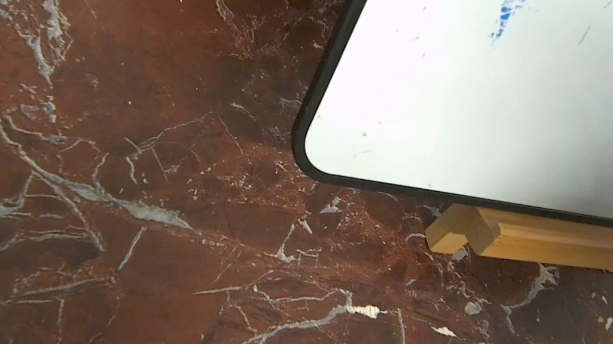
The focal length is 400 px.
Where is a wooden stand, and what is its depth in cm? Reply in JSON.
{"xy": [499, 234], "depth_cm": 19.9}
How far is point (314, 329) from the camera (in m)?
0.211
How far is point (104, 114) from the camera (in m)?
0.220
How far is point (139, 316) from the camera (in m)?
0.188
